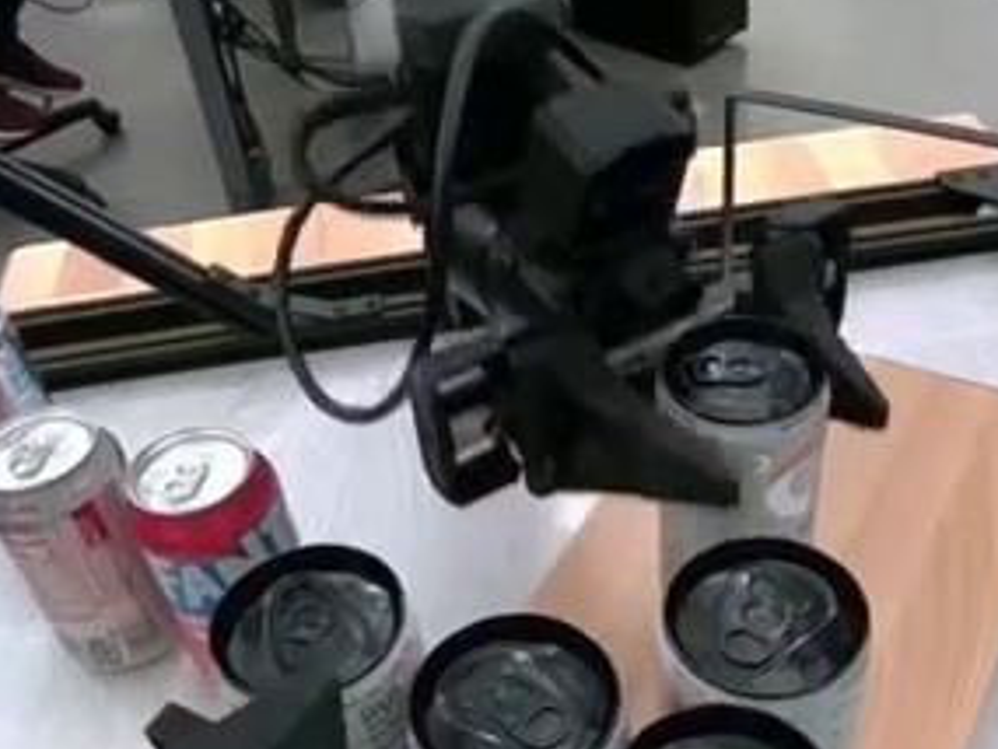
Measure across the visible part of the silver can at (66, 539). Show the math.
Real size ≈ 12.5 cm
Edge pixels: (30, 413), (104, 669)
Size in pixels = √((104 - 30)² + (669 - 413)²) = 266 px
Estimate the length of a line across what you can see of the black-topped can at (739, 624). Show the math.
Real size ≈ 5.6 cm
Edge pixels: (668, 595), (865, 677)
Size in pixels = √((865 - 668)² + (677 - 595)²) = 213 px
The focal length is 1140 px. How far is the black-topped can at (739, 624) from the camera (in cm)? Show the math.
Depth = focal length · real size / size in pixels = 1140 · 5.6 / 213 = 30.0 cm
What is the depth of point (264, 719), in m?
0.10
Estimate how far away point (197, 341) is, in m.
0.74
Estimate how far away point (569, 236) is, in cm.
38.3
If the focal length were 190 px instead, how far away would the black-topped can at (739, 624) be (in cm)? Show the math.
Depth = focal length · real size / size in pixels = 190 · 5.6 / 213 = 5.0 cm
